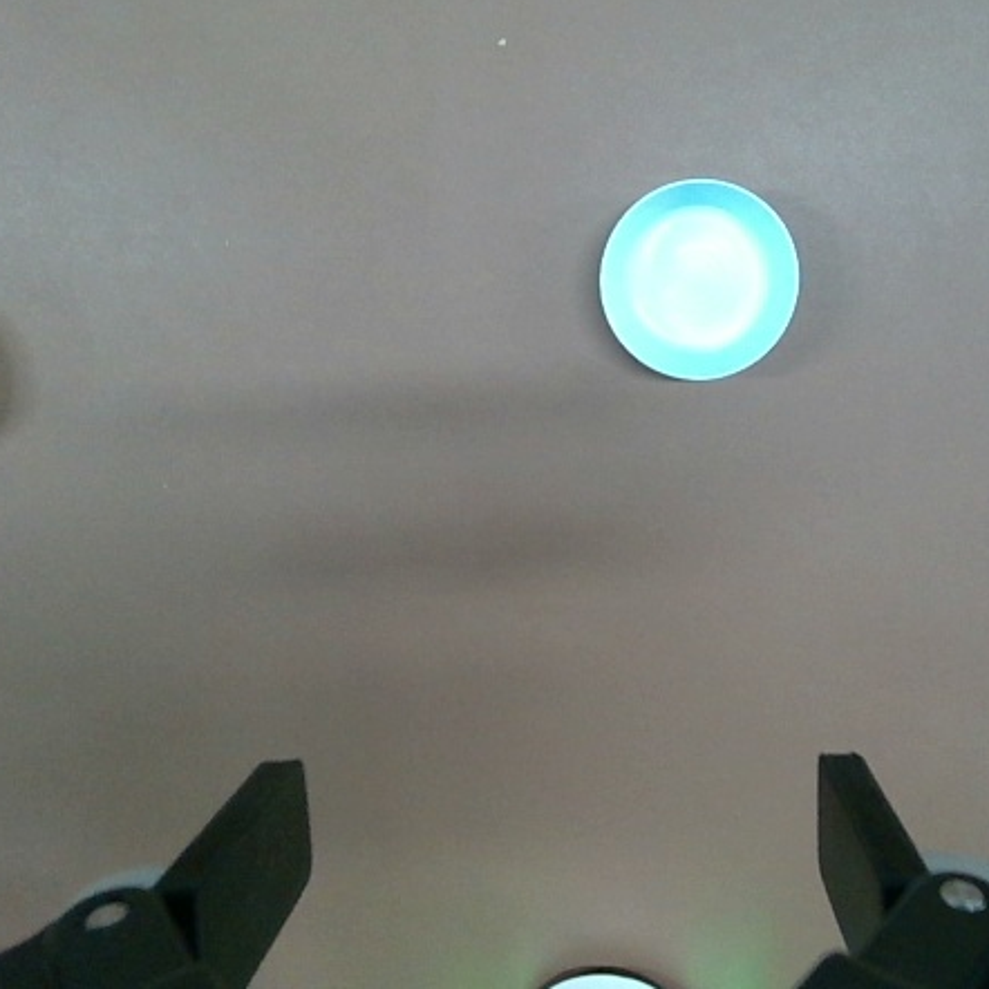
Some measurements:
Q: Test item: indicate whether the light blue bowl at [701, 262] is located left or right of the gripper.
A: right
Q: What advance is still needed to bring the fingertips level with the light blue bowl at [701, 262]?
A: 0.408 m
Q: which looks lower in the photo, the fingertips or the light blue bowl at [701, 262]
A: the fingertips
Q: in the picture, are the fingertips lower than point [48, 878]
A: no
